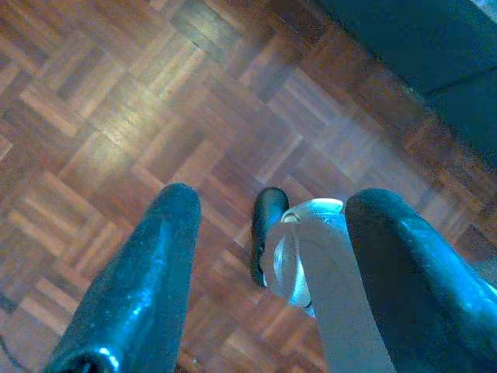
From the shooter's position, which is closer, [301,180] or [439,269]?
[439,269]

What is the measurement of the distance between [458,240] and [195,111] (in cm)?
63.3

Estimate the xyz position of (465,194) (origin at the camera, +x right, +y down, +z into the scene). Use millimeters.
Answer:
(467, 20, 687)

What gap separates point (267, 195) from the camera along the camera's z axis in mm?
636

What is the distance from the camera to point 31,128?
619mm

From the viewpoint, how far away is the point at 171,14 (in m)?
0.613

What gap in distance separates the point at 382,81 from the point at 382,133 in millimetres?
106

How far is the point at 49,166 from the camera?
24.61 inches

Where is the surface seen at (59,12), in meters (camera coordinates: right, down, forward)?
(-0.367, -0.330, 0.603)

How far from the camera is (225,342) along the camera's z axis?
663mm

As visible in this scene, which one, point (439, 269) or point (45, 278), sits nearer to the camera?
point (439, 269)

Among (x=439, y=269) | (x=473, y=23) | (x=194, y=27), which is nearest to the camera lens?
(x=439, y=269)

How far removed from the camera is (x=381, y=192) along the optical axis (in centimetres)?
9.0

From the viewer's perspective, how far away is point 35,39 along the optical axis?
605mm

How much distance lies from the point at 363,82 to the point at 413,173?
221 mm

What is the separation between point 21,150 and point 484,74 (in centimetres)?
83.2

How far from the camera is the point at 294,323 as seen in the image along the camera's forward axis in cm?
67.2
